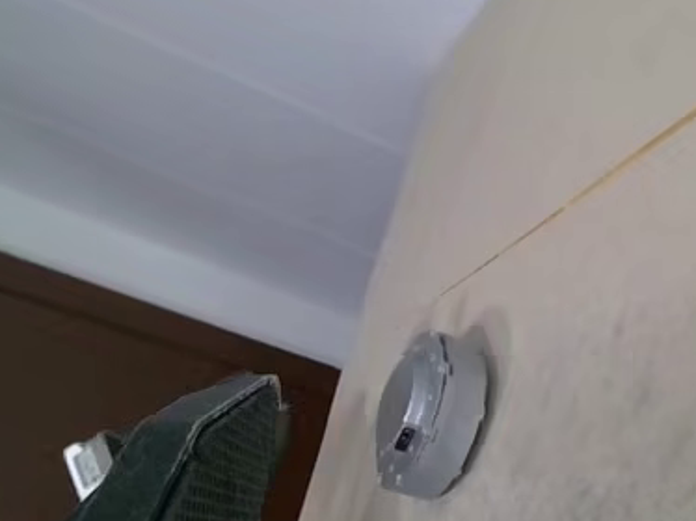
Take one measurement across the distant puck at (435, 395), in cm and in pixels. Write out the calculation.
Real size ≈ 8.8 cm
Edges: (411, 495), (450, 336)
Size in pixels = √((450 - 411)² + (495 - 336)²) = 164 px
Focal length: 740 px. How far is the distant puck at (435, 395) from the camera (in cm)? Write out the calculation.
Distance = focal length × real size / size in pixels = 740 × 8.8 / 164 = 39.7 cm
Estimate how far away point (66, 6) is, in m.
0.99
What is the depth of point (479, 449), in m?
0.38
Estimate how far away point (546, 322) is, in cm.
35.6
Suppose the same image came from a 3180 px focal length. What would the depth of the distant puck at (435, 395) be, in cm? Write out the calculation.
Distance = focal length × real size / size in pixels = 3180 × 8.8 / 164 = 170.6 cm
